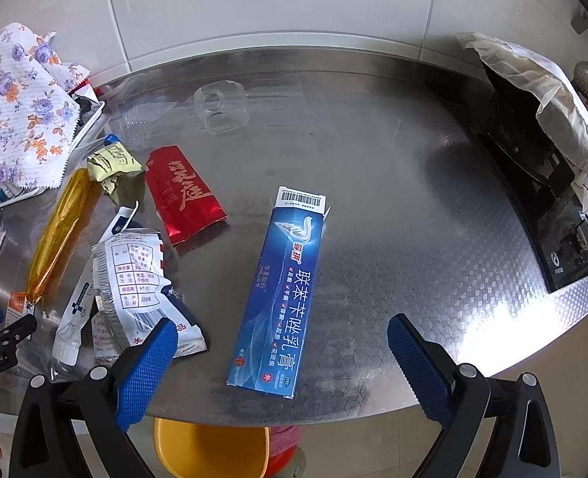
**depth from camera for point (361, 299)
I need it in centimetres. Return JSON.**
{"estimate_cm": 18.5}

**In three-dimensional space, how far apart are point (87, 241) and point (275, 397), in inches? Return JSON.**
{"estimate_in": 9.4}

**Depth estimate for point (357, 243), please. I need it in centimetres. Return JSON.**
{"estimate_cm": 21.0}

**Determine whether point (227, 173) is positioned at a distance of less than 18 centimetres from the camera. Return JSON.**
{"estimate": false}

